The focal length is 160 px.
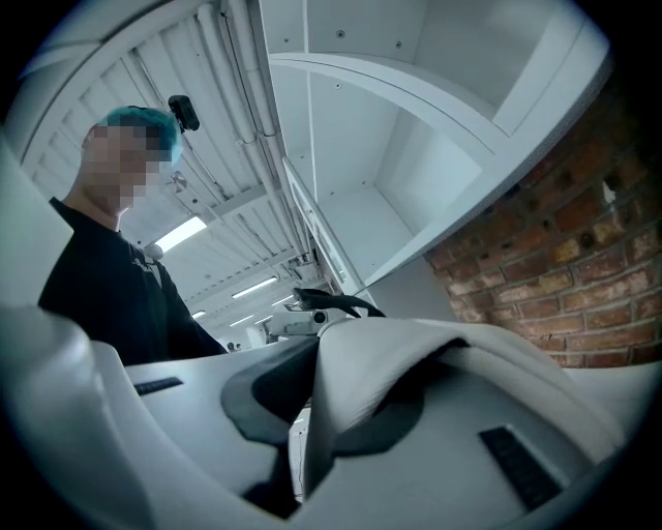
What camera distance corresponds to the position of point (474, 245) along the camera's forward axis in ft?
1.124

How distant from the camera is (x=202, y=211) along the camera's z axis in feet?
5.154

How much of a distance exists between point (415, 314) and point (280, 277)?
349.1cm

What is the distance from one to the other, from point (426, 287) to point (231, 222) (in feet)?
7.948

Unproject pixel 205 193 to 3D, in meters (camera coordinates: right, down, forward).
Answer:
(-1.405, -0.786, 1.420)

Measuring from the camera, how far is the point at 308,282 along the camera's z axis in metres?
3.854

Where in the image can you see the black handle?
(334,301)

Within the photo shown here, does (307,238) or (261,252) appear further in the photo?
(261,252)

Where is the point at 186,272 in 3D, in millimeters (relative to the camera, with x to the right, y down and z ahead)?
(-2696, 198, 2361)

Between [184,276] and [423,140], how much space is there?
12.352 ft

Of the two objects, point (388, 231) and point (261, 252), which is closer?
point (388, 231)

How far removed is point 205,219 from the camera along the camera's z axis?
60.76 inches

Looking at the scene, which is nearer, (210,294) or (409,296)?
(409,296)

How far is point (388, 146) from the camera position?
1.279 feet

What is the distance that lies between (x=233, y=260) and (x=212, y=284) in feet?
3.439

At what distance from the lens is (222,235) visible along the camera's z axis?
2163 mm

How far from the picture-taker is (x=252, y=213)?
2110 millimetres

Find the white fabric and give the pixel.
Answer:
(413,357)

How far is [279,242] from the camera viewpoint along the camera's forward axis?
313.9 centimetres
